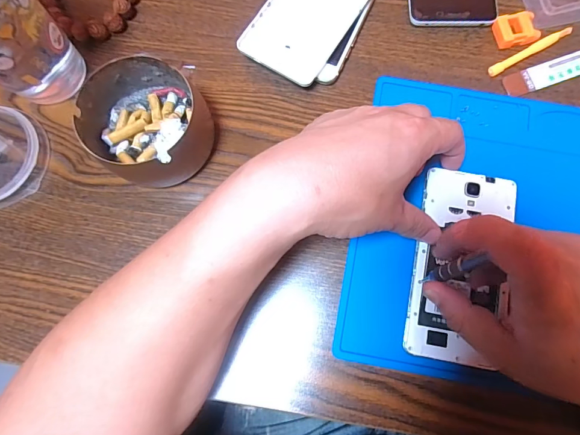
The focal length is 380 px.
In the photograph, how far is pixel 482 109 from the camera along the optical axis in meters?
0.299

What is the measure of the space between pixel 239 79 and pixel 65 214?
176 mm

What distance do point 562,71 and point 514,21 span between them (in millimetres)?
59

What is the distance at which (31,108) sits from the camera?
0.339 m

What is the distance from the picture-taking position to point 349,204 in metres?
0.203

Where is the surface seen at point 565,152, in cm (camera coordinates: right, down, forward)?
(22.6, -5.4, 28.7)

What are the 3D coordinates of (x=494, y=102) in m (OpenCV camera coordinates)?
(0.172, -0.097, 0.300)

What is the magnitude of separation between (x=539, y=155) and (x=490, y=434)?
0.709ft

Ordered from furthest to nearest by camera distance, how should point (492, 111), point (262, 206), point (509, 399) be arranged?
point (492, 111)
point (509, 399)
point (262, 206)

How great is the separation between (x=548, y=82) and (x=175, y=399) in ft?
1.214

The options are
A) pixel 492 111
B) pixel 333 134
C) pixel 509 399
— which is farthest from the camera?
pixel 492 111

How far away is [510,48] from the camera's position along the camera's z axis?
0.309 metres

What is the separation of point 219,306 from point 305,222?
68 mm

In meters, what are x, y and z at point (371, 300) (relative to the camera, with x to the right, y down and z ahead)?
(0.062, 0.062, 0.276)

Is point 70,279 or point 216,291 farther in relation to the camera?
point 70,279

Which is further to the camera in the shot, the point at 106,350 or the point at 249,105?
the point at 249,105

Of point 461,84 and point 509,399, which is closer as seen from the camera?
point 509,399

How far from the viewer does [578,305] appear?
168 millimetres

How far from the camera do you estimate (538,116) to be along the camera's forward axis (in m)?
0.293

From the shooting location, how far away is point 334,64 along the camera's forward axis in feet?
1.029

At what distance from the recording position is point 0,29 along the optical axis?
0.256 meters

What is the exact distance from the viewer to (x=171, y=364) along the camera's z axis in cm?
21.5

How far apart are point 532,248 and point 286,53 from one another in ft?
0.810
